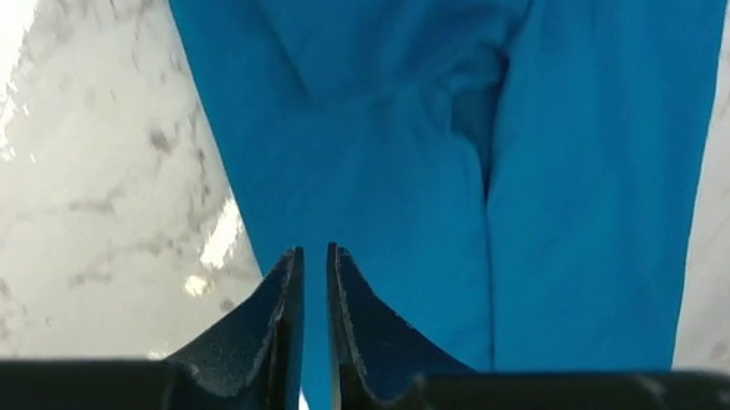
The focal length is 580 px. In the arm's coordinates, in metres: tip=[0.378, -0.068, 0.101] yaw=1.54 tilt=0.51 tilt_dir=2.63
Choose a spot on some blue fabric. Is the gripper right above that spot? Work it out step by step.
Blue fabric: at (449, 34)
Going straight down, the gripper lands at: (260, 150)
Error right in the picture ≈ 0.073 m
Error up in the picture ≈ 0.041 m
Picture right, in the arm's axes = (cos(yaw), sin(yaw)) = (cos(1.54), sin(1.54)) = (0.031, 1.000)
Picture up, in the arm's axes = (-sin(yaw), cos(yaw)) = (-1.000, 0.031)
Move = error right * picture right + error up * picture up = 0.073 * (0.031, 1.000) + 0.041 * (-1.000, 0.031) = (-0.039, 0.074) m
Target = tip + move = (0.378, -0.068) + (-0.039, 0.074) = (0.339, 0.006) m
Distance to move = sqrt((-0.039)^2 + 0.074^2) = 0.084 m
Lined up (within 0.02 m)? 0.084 >= 0.02, so no
